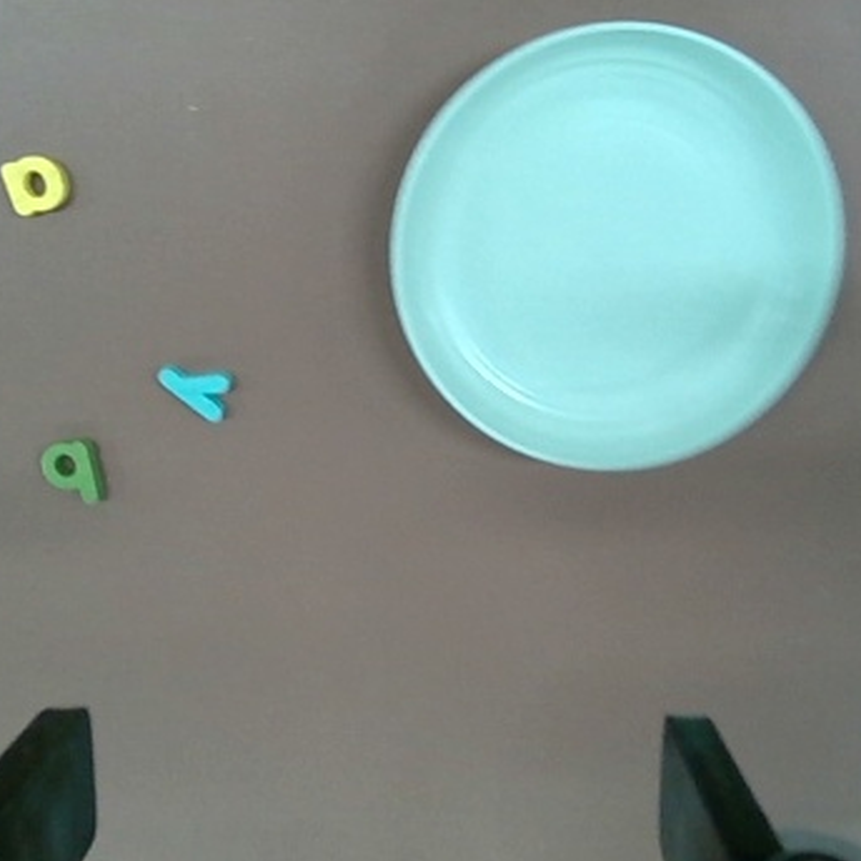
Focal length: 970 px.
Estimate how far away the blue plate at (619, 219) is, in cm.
42.8
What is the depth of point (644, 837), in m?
0.544
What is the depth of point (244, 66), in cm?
42.6
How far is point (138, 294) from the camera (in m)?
0.454
